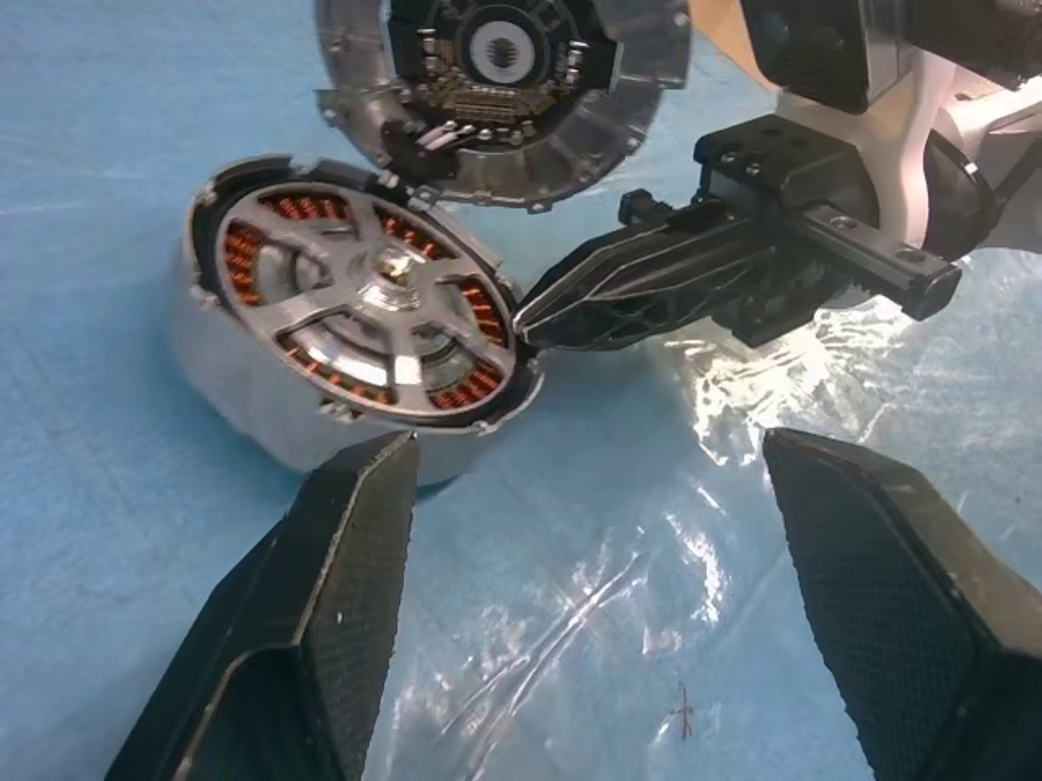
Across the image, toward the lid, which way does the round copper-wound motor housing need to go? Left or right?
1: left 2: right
2
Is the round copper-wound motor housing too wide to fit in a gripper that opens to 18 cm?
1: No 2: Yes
1
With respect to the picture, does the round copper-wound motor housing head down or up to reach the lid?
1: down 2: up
2
